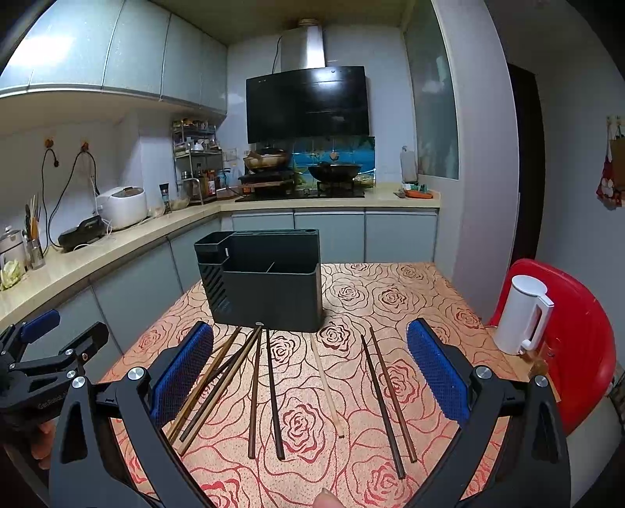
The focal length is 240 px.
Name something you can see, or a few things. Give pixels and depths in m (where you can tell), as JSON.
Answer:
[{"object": "dark grey utensil holder", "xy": [265, 285], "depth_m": 0.384}, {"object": "white kettle", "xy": [524, 319]}, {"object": "rose-patterned table", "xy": [390, 297], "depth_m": 0.496}, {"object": "red chair", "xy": [586, 351]}]

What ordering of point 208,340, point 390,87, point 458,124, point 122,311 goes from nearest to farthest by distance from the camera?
point 208,340, point 122,311, point 458,124, point 390,87

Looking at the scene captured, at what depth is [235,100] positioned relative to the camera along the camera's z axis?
156.2 centimetres

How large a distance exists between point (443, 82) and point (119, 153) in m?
1.848

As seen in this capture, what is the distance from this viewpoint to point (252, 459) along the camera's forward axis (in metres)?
0.186

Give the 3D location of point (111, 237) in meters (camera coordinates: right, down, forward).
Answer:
(-0.890, -0.083, 0.804)

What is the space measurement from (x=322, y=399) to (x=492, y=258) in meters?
1.007

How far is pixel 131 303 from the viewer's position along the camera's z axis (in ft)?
2.265

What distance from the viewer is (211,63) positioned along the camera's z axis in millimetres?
1246

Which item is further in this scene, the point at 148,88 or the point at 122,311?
the point at 148,88

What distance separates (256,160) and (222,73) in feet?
3.174

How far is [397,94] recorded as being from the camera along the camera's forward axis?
1358 mm

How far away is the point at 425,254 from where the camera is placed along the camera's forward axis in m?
1.193

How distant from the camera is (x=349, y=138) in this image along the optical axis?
155.3 cm

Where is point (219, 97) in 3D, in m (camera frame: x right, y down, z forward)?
(-0.698, -1.226, 1.459)

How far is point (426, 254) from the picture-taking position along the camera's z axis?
1.190 m

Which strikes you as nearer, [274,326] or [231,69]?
[274,326]

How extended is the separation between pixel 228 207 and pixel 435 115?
1.256 metres
